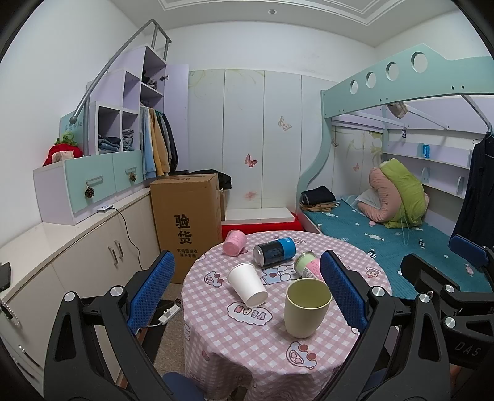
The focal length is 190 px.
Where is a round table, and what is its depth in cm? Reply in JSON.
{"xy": [262, 354], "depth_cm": 24.7}
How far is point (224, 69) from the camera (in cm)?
160.4
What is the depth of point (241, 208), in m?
1.99
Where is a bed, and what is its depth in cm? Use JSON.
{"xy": [386, 243], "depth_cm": 105.4}
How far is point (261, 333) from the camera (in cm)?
29.6
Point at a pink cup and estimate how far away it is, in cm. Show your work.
Location: (234, 242)
Edge pixels: (228, 255), (240, 231)
Span in the image = √((240 - 228)² + (255 - 231)²) = 27 px
Actual span ≈ 8.8 cm
Distance from the camera = focal length · actual span / span in the image = 190 · 8.8 / 27 = 61.9 cm
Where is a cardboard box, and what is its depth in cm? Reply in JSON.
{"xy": [185, 221], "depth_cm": 123.2}
